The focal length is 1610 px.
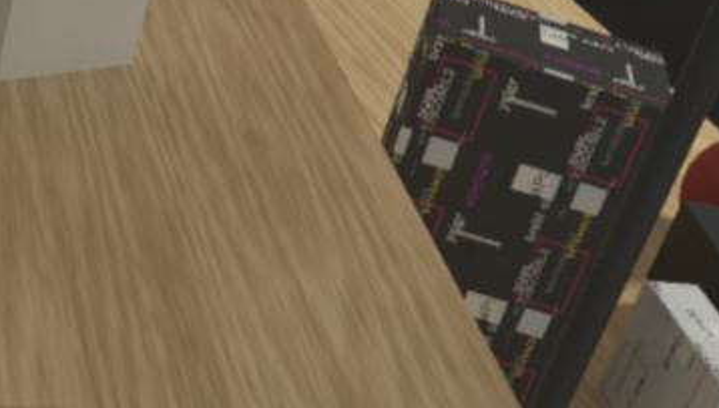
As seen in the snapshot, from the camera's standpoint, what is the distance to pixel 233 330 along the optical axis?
0.411 m

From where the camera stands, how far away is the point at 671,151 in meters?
0.366

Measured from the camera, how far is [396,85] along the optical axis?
101.7 centimetres

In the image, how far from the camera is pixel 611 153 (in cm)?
65.4

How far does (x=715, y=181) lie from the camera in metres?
0.919

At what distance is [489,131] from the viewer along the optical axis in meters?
0.653
